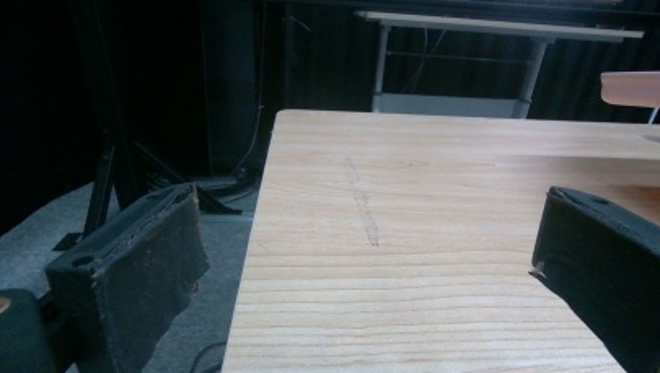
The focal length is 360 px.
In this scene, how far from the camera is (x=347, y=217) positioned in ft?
0.831

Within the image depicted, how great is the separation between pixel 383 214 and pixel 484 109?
103.1 centimetres

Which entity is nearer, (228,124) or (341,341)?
(341,341)

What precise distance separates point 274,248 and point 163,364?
68.5cm

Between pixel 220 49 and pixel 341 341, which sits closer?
pixel 341 341

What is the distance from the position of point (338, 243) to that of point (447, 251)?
7.0 centimetres

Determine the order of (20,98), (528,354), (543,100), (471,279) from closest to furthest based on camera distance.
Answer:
1. (528,354)
2. (471,279)
3. (20,98)
4. (543,100)

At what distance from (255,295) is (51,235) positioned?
1.187 m

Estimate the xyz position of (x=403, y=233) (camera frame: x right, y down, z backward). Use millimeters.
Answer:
(50, 32, -238)

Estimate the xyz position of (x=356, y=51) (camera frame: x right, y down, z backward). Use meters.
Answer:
(0.080, -0.414, -1.082)

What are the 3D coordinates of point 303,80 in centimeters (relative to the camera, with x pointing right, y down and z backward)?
(-8.2, -33.4, -111.8)

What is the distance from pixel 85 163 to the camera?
121.2 cm

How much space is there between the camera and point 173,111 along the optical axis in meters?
1.147

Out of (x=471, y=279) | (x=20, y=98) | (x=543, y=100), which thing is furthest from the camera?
(x=543, y=100)

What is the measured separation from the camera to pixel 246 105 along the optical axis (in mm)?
1147

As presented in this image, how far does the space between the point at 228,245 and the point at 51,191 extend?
2.017 feet

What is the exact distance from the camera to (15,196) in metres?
1.033

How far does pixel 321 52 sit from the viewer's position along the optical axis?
1084mm

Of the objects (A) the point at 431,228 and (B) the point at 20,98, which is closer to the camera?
(A) the point at 431,228

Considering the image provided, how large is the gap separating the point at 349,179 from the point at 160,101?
1.029 meters

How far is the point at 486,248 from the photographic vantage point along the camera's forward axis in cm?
22.8

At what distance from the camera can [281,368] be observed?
147 mm

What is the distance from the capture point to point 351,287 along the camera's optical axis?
19.1cm
